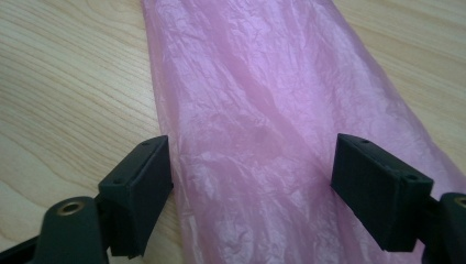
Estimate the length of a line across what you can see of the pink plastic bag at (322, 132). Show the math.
True size ≈ 12.8 cm
Endpoints: (162, 132), (426, 132)
Apparent size = 426 - 162 = 264 px
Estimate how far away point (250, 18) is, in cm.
13.6
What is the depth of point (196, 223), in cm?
8.4
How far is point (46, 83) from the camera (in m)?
0.130
